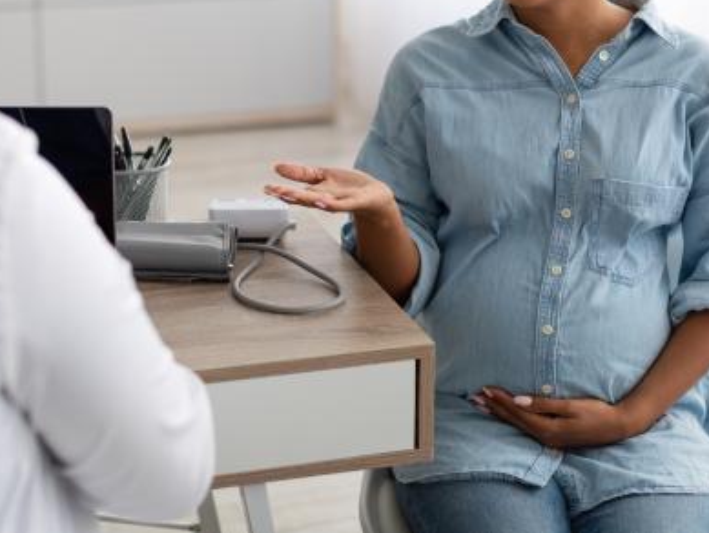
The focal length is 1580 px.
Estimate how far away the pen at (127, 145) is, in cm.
199.6
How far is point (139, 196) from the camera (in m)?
1.967
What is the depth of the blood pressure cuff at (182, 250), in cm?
181.4
